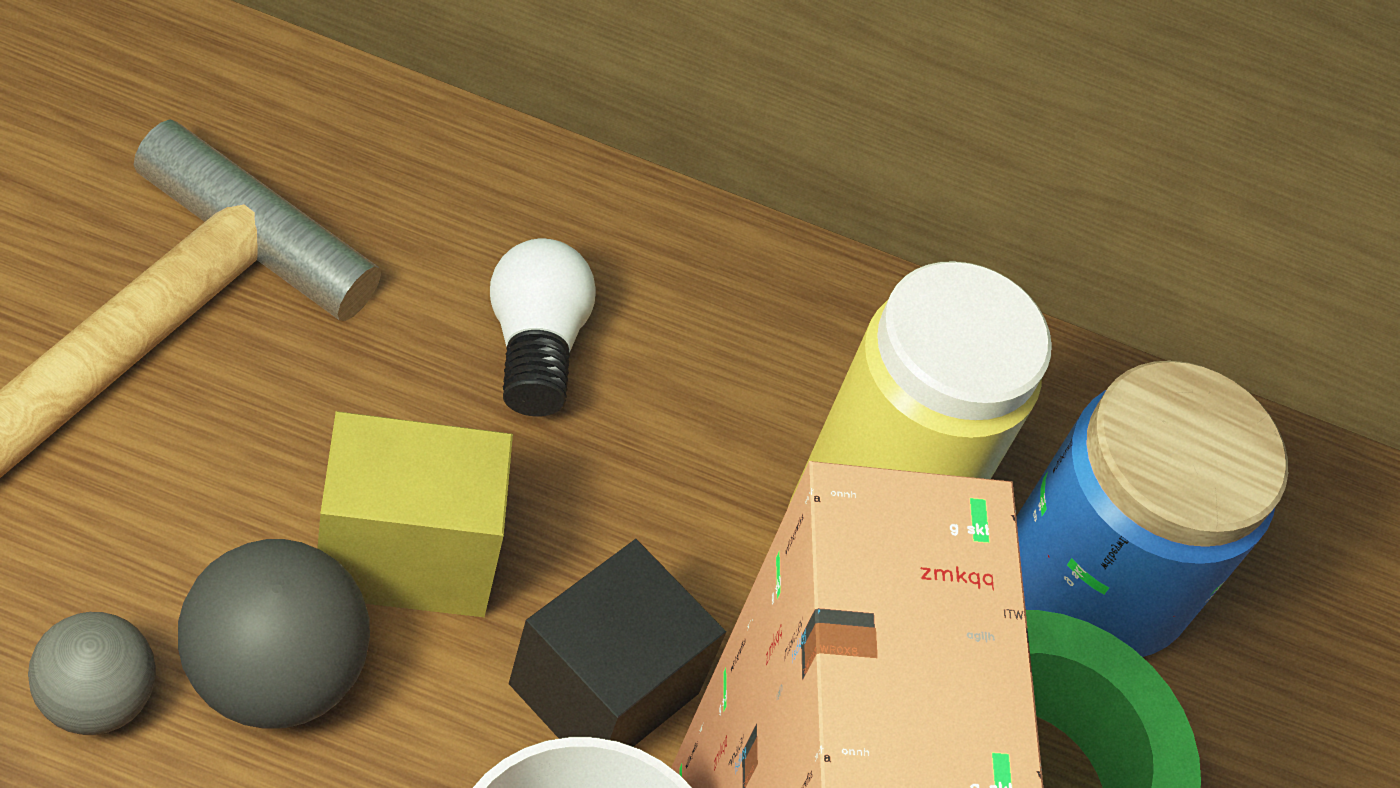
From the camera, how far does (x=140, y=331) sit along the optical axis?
2.668ft

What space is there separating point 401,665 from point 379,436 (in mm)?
89

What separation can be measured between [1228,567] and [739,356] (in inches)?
8.83

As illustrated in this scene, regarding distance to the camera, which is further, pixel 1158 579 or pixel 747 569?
pixel 747 569

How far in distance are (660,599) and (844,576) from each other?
18.5cm

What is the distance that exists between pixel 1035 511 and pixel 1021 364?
0.114 meters

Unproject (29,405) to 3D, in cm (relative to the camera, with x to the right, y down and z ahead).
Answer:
(-25.0, 0.4, 78.2)

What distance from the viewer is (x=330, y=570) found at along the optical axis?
73.1 cm

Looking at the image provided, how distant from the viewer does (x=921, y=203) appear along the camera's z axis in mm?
1950

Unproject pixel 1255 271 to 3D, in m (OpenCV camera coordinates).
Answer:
(0.526, -0.116, 1.985)

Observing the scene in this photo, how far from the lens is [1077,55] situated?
2099mm

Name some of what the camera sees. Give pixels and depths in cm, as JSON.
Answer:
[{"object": "hammer", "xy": [182, 282], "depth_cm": 82.6}, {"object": "jar", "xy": [1151, 502], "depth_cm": 75.7}]

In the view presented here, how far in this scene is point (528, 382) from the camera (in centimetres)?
82.1

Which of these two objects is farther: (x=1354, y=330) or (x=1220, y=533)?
(x=1354, y=330)

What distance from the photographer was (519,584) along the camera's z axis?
809mm

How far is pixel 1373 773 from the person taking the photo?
836 mm

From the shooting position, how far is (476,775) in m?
0.762

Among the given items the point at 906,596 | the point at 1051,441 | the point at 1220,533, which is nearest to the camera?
the point at 906,596
